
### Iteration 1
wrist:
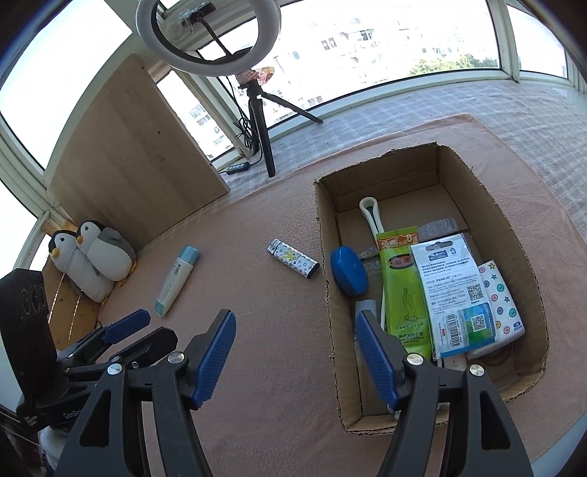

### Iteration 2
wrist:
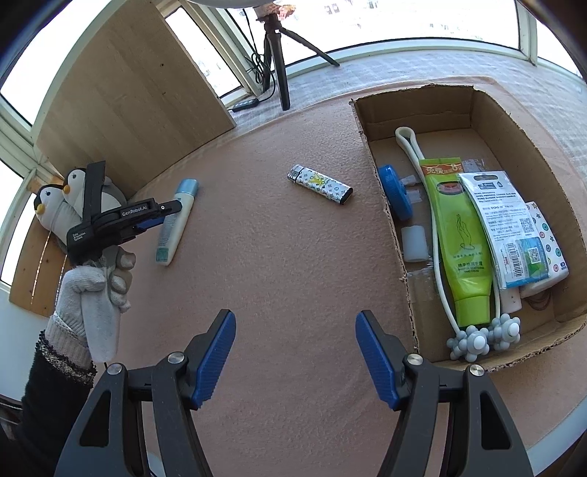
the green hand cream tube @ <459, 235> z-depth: 0.145 meters
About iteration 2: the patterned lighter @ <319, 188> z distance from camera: 0.235 meters
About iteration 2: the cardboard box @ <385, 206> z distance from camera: 0.141 meters
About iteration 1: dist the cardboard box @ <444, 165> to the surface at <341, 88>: 0.393 meters
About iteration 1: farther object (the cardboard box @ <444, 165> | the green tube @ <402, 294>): the cardboard box
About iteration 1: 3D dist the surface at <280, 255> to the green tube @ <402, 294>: 0.164 meters
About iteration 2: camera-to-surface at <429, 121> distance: 0.200 meters
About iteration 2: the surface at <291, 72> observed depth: 0.401 meters
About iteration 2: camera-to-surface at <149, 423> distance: 0.217 meters
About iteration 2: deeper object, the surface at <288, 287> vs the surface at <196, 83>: the surface at <196, 83>
